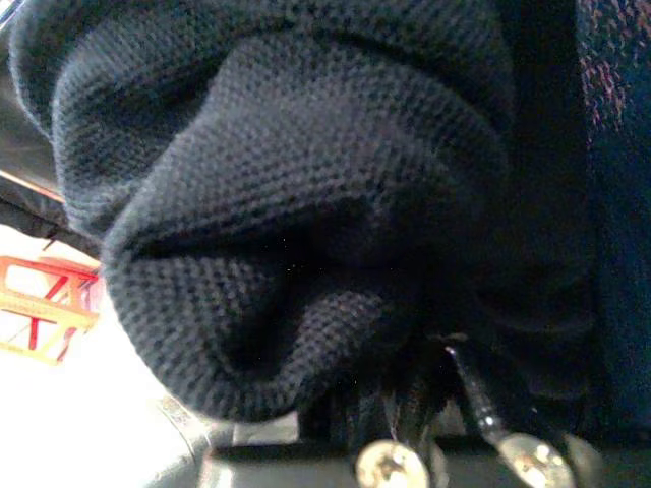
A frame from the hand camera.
1. Where along the depth axis is the point at [73, 217], counting from the camera?
Its depth is about 6.2 centimetres.
2. If I drew a straight line from the point at [335, 346] to the point at [289, 87], how long would it be?
I'd say 3.3 centimetres.
3. depth from camera for the point at [335, 346]
Maybe 5.3 centimetres.
4. How far is the point at [248, 32] to the point at [163, 27]?
About 1.1 centimetres.
5. How much distance lies between the point at [73, 217] and the point at [478, 382], point to point?
They're about 6.4 centimetres apart.
